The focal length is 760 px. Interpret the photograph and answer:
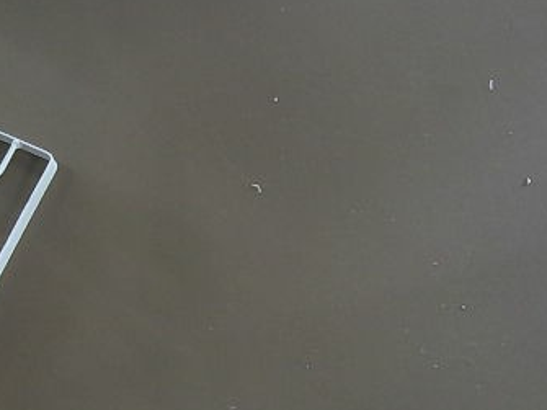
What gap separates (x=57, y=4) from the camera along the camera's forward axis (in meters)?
0.52

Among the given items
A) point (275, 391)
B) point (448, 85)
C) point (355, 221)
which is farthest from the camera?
point (448, 85)

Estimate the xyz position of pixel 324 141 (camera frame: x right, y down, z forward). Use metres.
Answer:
(0.033, -0.042, 0.505)

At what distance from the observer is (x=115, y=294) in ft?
1.53

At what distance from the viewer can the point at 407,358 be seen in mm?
466

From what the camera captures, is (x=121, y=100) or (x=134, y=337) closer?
(x=134, y=337)

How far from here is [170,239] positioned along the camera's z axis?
18.84 inches

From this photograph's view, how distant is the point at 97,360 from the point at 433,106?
0.27m

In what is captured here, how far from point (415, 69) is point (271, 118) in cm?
10.5

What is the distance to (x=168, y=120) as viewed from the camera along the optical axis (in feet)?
1.65

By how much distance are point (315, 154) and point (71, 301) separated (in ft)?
0.60

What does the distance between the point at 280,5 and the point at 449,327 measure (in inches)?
9.70

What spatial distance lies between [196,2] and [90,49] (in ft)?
0.26

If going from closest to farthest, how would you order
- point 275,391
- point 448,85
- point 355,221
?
point 275,391, point 355,221, point 448,85

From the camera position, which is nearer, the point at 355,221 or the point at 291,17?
the point at 355,221

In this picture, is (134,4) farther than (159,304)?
Yes

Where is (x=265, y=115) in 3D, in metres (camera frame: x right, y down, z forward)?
(-0.006, -0.060, 0.508)

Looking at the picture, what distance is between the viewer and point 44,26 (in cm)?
51.8

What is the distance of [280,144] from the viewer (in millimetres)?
502

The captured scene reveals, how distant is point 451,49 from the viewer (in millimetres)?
531

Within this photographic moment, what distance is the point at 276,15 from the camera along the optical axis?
531 millimetres

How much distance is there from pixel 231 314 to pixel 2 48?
0.779ft

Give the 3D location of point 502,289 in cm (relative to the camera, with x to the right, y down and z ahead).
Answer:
(14.4, 5.4, 48.2)
